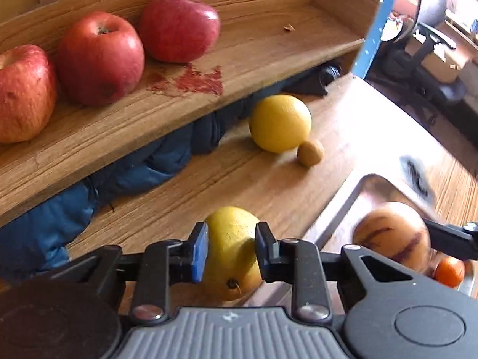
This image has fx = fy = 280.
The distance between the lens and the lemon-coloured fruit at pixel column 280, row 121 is 25.2 centimeters.
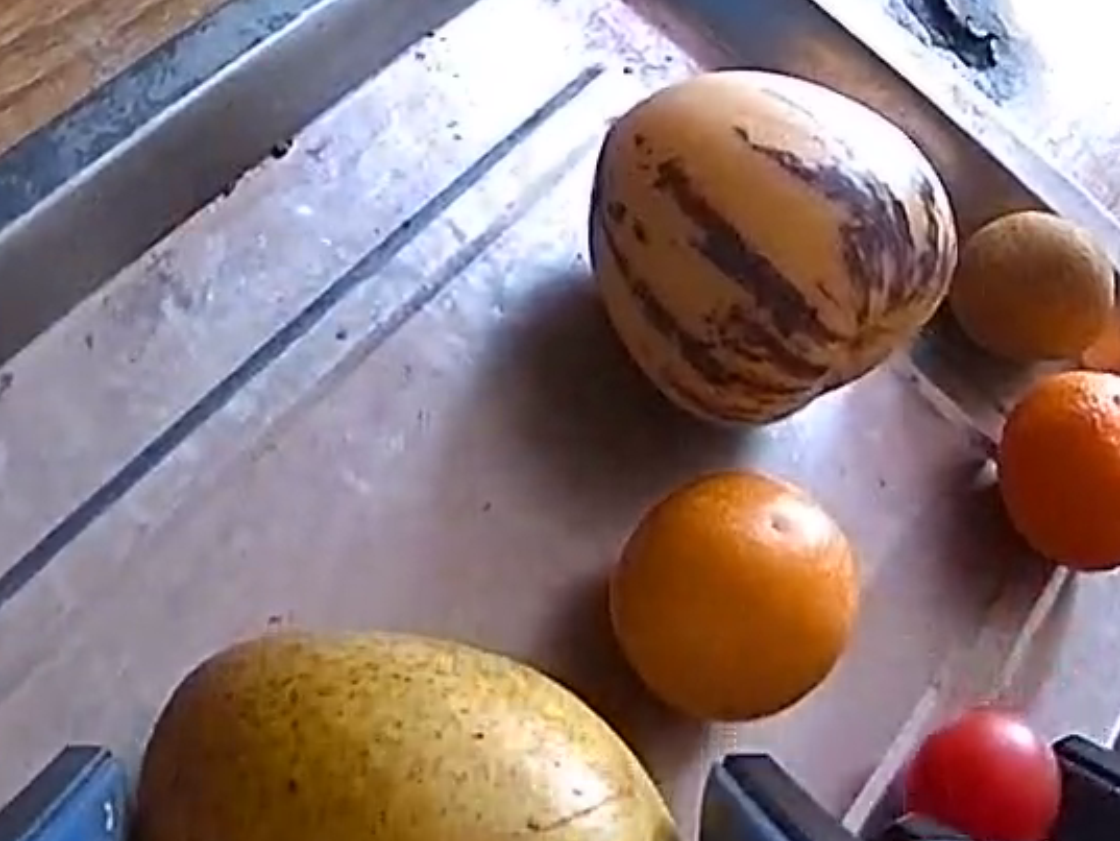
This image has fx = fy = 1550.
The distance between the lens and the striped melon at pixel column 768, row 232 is 20.1 centimeters.
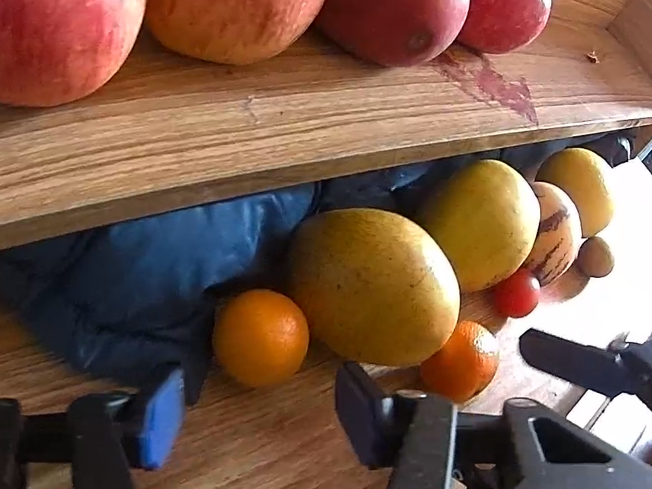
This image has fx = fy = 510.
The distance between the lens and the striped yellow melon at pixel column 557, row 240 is 21.6 centimeters.
